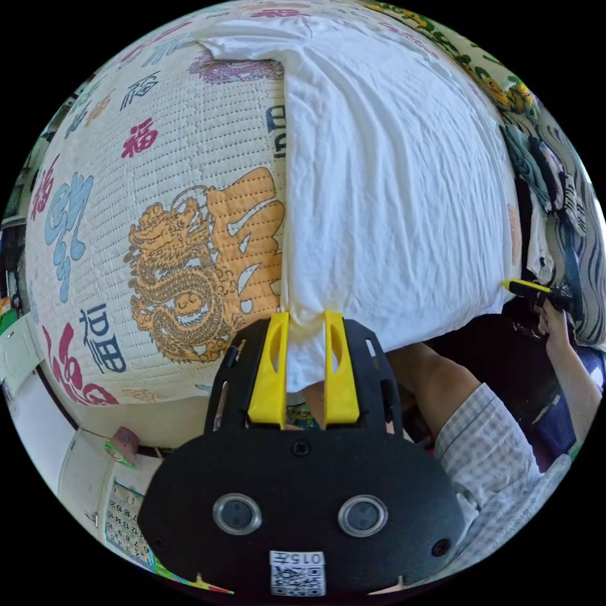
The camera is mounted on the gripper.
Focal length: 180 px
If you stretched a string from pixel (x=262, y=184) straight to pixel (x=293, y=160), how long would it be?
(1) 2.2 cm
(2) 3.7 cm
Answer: 2
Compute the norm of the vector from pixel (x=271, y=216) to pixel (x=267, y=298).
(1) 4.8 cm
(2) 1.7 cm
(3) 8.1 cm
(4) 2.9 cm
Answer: 3
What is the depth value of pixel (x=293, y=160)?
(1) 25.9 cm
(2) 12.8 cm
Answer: 2
